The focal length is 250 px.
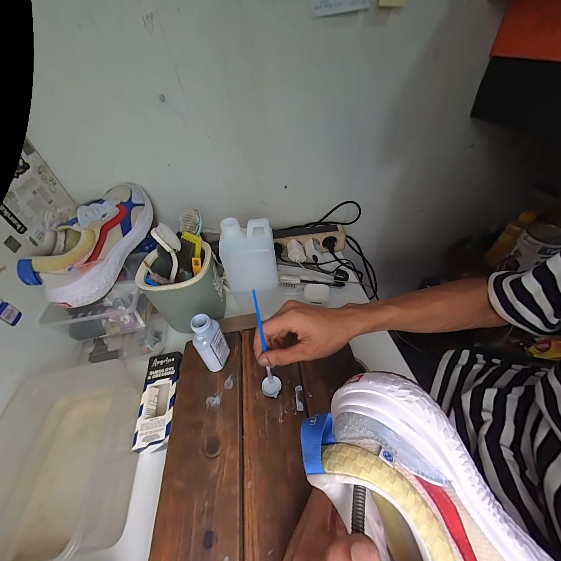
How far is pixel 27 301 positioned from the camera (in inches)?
15.89

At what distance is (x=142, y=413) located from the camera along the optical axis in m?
0.376

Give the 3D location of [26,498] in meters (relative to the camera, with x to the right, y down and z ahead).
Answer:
(-0.329, 0.282, 0.321)

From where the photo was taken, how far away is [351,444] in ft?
0.581

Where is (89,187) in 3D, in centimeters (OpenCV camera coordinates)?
(-43.0, -21.0, 56.0)

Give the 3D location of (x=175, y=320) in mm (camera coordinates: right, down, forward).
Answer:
(-198, 75, 470)

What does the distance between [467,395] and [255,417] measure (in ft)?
1.102

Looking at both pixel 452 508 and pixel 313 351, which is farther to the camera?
pixel 313 351

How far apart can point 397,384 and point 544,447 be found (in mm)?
257

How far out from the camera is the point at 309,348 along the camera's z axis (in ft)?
1.019

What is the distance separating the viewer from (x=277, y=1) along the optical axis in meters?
0.420

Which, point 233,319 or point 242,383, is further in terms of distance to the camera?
point 233,319

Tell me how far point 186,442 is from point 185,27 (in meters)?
0.656

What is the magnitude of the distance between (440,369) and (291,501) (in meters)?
0.367

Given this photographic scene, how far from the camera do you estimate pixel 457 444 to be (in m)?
0.188

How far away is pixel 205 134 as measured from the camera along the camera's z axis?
0.530 meters

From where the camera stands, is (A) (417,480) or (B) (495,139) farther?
(B) (495,139)

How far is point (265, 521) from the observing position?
0.275 m

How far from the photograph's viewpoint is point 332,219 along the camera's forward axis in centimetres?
73.2

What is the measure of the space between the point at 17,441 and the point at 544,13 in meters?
1.039

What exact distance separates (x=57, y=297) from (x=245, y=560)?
17.15 inches

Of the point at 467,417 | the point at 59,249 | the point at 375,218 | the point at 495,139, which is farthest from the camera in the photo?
the point at 375,218

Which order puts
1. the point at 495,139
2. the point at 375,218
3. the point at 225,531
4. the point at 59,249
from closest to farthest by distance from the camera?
1. the point at 225,531
2. the point at 59,249
3. the point at 495,139
4. the point at 375,218
